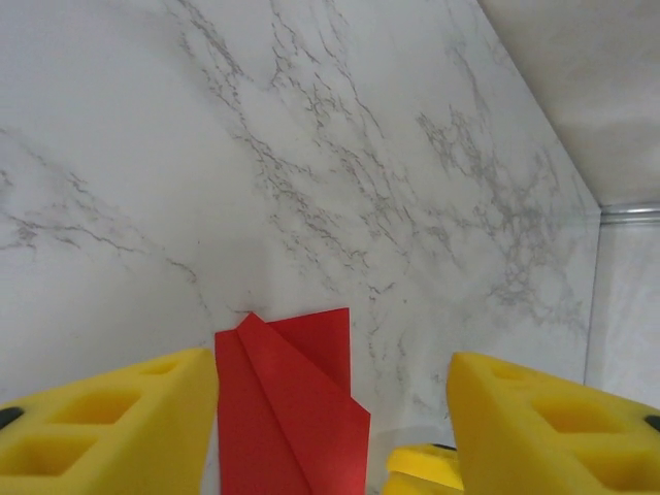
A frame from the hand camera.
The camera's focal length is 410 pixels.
I'd like the distance from the camera to the spot at pixel (534, 261).
Answer: Around 505 mm
Does the spot at pixel (620, 239) lie farther from the camera than the spot at pixel (188, 359)? Answer yes or no.
Answer: Yes
From this vantage point, how far off is the spot at pixel (234, 180)?
Answer: Around 215 mm
camera to the spot at pixel (562, 119) distance pls
Answer: Around 548 mm
Please tell me the depth of the spot at pixel (497, 438) as seen from the camera.
Answer: Around 67 mm
How far are the spot at pixel (620, 239) and the spot at pixel (562, 119) from each other?
Answer: Around 334 mm
what is distance of the spot at pixel (451, 173) to the camera
Answer: Around 365 mm
